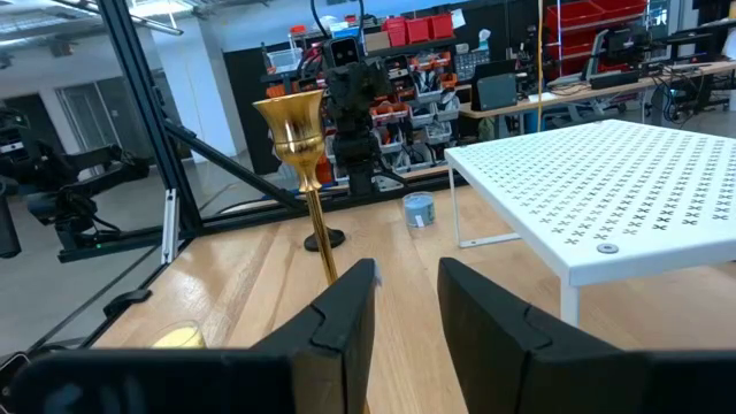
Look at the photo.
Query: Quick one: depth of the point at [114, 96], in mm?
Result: Roughly 4309 millimetres.
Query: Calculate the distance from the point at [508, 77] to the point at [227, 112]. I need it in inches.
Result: roughly 144.3 inches
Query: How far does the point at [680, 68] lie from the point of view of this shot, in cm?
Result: Maybe 258.5 centimetres.
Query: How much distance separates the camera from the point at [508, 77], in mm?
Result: 2248 millimetres from the camera.
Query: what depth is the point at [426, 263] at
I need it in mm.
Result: Approximately 490 millimetres.
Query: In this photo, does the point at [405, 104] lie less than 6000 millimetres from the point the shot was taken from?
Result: yes
